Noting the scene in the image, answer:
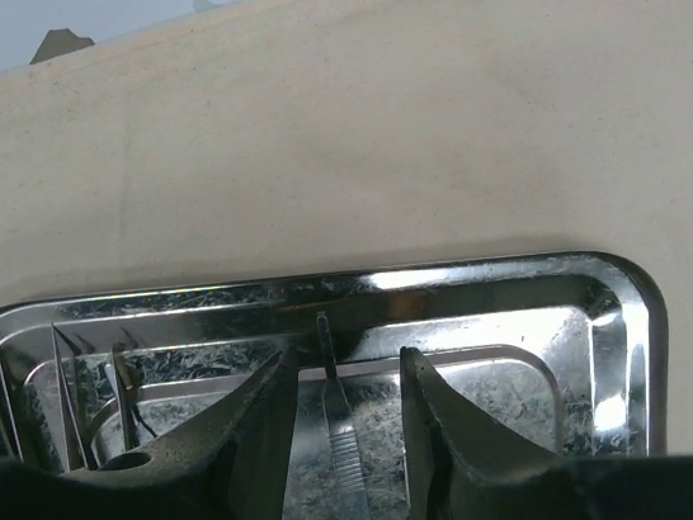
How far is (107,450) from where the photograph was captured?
0.169 m

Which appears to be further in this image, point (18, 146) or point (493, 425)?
point (18, 146)

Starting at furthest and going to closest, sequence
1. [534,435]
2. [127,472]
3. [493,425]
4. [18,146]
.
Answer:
[534,435]
[18,146]
[493,425]
[127,472]

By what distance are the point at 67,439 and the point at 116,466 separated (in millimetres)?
117

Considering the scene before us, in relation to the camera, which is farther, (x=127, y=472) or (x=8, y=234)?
(x=8, y=234)

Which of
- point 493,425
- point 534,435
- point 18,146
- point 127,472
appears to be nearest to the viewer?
point 127,472

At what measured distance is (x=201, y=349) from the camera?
0.553 ft

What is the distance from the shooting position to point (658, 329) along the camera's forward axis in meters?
0.180

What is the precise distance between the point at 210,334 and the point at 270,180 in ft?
0.181

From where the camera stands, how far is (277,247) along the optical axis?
0.168 m

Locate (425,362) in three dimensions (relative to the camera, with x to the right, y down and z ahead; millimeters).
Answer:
(21, 27, 127)

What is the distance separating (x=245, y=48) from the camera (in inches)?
6.37

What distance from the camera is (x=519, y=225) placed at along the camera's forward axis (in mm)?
175

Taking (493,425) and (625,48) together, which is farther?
(625,48)

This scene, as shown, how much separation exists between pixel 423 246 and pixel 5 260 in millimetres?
134

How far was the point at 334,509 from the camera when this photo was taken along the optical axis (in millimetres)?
179

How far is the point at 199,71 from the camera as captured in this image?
16.1 centimetres

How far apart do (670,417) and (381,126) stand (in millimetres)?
164

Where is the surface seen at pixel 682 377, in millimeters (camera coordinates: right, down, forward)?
(135, 47, 188)

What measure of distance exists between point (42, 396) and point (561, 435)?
0.605 ft

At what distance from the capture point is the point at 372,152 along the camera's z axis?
0.551 feet

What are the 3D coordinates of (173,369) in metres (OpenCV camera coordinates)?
(-0.058, 0.037, 0.168)
